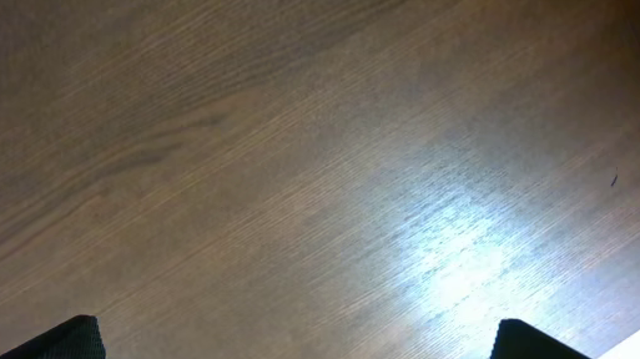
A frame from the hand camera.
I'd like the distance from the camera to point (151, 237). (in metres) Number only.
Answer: 0.294
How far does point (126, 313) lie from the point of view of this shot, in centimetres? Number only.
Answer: 29.8
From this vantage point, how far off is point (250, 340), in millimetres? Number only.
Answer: 323
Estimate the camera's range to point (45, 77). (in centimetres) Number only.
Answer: 26.5
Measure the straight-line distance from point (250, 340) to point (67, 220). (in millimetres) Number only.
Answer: 167
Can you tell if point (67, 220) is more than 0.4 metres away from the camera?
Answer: no
